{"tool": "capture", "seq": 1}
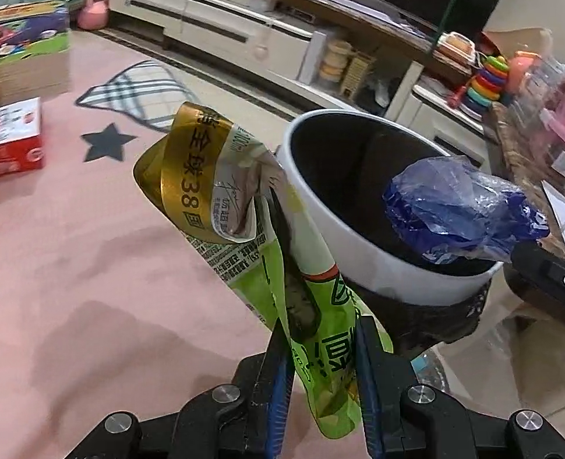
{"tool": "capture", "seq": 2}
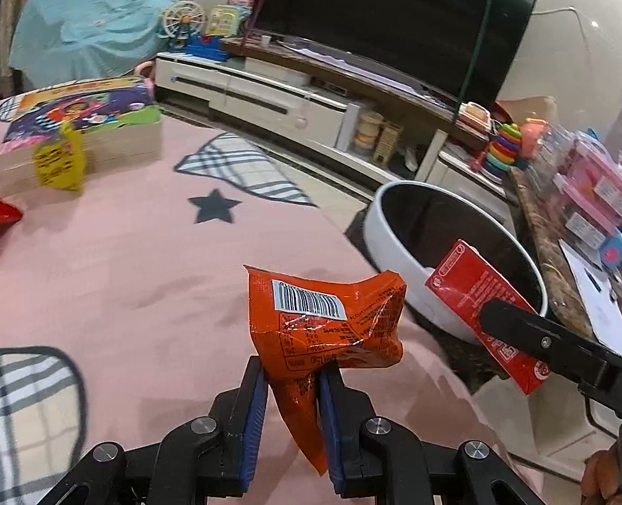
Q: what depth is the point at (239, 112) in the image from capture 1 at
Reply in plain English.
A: The camera is separated from the point at (239, 112) in the image from capture 1 by 1.257 meters.
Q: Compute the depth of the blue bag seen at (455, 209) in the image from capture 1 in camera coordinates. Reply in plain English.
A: The blue bag seen at (455, 209) in the image from capture 1 is at a depth of 0.150 meters.
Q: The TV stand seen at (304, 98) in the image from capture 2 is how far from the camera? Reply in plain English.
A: Relative to the camera, the TV stand seen at (304, 98) in the image from capture 2 sits at a depth of 1.279 meters.
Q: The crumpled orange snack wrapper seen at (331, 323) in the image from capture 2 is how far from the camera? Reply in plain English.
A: The z-distance from the camera to the crumpled orange snack wrapper seen at (331, 323) in the image from capture 2 is 0.109 meters.
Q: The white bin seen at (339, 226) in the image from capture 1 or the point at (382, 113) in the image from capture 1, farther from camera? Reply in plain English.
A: When the white bin seen at (339, 226) in the image from capture 1 and the point at (382, 113) in the image from capture 1 are compared by camera distance, the farther is the point at (382, 113) in the image from capture 1.
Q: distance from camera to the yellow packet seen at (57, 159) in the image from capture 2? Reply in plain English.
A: Measured from the camera, the yellow packet seen at (57, 159) in the image from capture 2 is 0.204 meters away.
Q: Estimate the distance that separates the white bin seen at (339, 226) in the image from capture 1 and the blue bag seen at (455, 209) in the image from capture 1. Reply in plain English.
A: From the white bin seen at (339, 226) in the image from capture 1 to the blue bag seen at (455, 209) in the image from capture 1 it is 0.070 meters.
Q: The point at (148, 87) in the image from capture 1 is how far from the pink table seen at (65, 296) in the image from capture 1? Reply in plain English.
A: The distance of the pink table seen at (65, 296) in the image from capture 1 from the point at (148, 87) in the image from capture 1 is about 0.229 meters.
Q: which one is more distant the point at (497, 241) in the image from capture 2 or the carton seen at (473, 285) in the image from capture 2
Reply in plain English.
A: Seen from the camera, of the point at (497, 241) in the image from capture 2 and the carton seen at (473, 285) in the image from capture 2 the further one is the point at (497, 241) in the image from capture 2.
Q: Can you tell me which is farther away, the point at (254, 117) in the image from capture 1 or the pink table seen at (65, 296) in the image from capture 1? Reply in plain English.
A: Of the point at (254, 117) in the image from capture 1 and the pink table seen at (65, 296) in the image from capture 1, the more distant from the viewpoint is the point at (254, 117) in the image from capture 1.
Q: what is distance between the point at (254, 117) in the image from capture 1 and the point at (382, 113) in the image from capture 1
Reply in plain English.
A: From the point at (254, 117) in the image from capture 1 to the point at (382, 113) in the image from capture 1 it is 0.482 meters.
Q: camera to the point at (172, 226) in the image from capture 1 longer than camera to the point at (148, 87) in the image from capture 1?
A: No.
